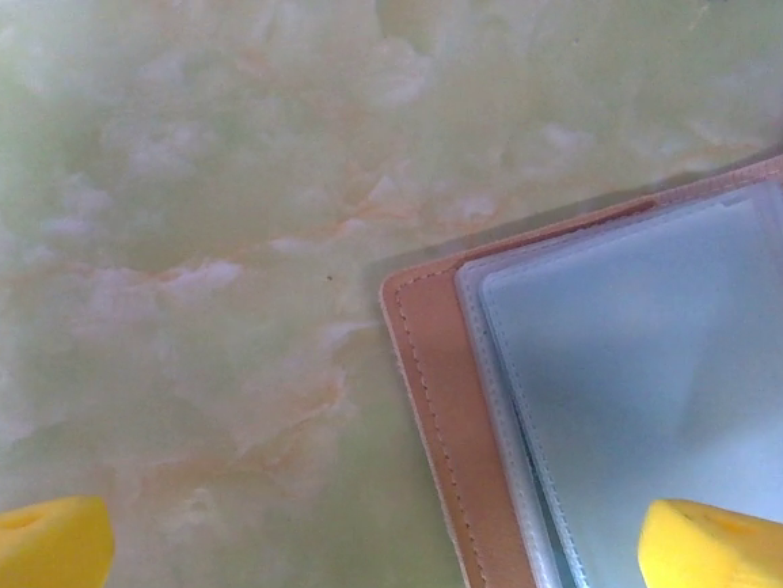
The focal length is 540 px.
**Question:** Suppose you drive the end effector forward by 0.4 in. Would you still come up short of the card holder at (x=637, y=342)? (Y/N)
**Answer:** Y.

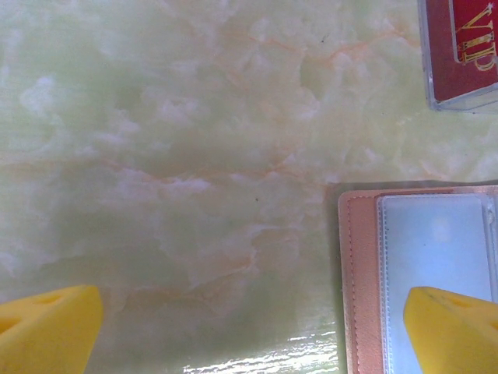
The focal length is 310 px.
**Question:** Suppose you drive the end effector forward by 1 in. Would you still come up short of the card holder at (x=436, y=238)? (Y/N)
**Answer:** Y.

